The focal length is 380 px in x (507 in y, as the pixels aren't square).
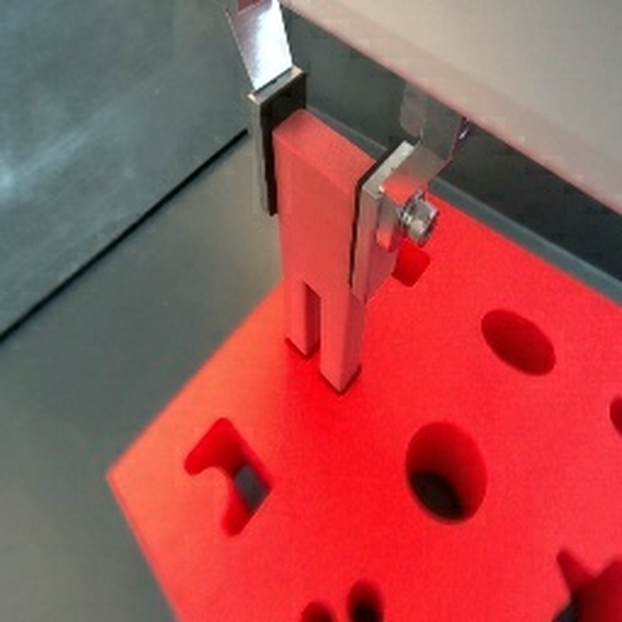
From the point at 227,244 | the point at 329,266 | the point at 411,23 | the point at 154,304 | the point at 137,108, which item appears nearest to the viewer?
the point at 411,23

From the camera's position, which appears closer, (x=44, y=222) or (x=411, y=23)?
(x=411, y=23)

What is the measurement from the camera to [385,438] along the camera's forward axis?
0.180 m

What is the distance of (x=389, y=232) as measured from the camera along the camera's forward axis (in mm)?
108

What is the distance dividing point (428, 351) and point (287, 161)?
0.115 meters

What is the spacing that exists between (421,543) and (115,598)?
16.9cm

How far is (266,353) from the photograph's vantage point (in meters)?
0.211

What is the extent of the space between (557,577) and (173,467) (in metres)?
0.169

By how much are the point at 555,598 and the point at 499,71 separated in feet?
0.493

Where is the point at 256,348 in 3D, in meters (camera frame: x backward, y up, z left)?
(-0.214, -0.016, 0.027)

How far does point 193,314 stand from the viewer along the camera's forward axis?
29.7 centimetres

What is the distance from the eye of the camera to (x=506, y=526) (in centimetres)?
15.7

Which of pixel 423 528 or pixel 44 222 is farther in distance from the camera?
pixel 44 222

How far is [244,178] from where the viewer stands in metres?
0.368

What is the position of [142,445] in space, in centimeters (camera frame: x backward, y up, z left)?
(-19.5, -5.2, 8.3)

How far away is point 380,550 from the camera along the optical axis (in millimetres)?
158

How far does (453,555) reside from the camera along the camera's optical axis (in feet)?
0.506

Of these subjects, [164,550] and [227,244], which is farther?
[227,244]

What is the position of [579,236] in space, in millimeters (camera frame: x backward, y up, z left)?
(-271, 40, -199)

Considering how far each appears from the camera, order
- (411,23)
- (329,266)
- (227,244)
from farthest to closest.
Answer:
(227,244) > (329,266) > (411,23)

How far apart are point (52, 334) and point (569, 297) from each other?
14.30 inches

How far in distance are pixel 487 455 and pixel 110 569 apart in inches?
8.23

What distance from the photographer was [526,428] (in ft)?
0.573
